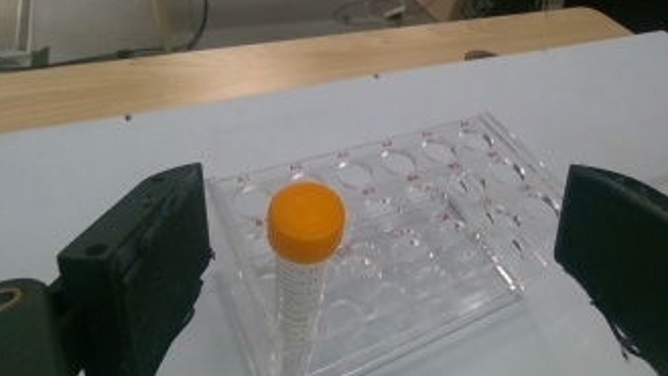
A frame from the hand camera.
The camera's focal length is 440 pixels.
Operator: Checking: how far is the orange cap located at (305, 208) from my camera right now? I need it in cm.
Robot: Depth: 11.9 centimetres.
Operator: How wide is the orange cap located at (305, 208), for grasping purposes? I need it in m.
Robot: Close to 0.020 metres.
